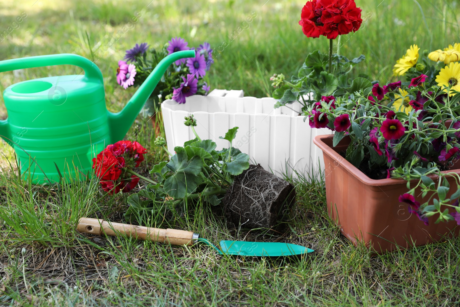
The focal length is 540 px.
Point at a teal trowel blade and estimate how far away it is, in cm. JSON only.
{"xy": [262, 248], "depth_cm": 67.8}
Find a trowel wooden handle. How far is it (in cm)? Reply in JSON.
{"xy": [136, 232], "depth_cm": 69.1}
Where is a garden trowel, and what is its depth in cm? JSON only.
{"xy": [187, 238], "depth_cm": 68.4}
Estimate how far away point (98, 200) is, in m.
0.745
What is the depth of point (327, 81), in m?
0.793
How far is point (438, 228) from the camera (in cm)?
66.6
